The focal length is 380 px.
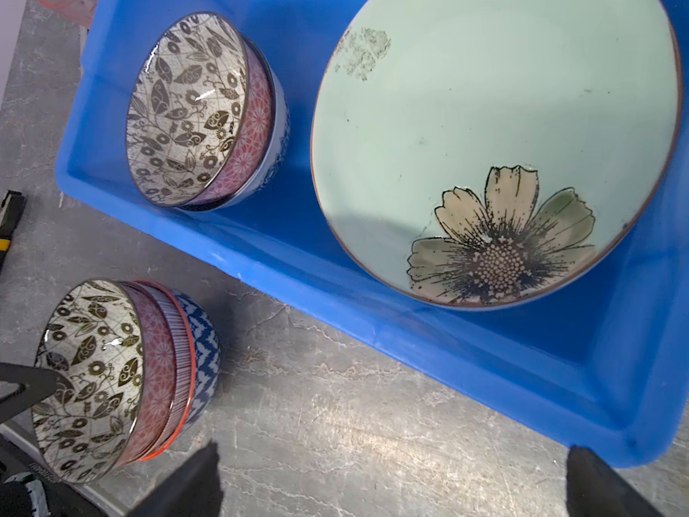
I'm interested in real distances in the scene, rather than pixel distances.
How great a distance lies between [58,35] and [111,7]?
0.980 feet

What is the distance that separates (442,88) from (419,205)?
0.225ft

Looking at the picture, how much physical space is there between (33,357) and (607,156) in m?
0.56

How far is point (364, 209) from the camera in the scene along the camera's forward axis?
23.3 cm

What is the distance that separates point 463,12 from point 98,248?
1.304ft

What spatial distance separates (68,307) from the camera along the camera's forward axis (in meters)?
0.29

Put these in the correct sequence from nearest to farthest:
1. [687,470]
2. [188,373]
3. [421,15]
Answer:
1. [687,470]
2. [421,15]
3. [188,373]

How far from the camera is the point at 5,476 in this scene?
0.44 m

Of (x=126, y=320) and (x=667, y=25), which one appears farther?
(x=126, y=320)

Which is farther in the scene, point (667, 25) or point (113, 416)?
point (113, 416)

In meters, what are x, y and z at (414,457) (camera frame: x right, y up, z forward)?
(0.047, -0.122, 0.247)

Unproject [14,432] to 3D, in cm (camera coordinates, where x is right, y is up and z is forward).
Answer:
(-35.0, -17.5, 46.2)

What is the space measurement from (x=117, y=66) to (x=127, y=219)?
113mm

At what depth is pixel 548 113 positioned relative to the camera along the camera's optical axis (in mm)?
192

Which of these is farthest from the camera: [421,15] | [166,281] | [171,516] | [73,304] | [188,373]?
[166,281]

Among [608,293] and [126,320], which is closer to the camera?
[608,293]

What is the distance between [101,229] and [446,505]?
1.311ft

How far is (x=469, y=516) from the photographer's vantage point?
22.8 cm

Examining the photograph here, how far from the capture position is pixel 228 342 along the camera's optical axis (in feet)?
1.08

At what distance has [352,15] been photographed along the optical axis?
0.954 feet

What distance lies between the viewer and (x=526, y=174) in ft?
0.64

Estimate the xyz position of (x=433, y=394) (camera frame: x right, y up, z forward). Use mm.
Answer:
(60, -83, 244)

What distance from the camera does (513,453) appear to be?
0.22m
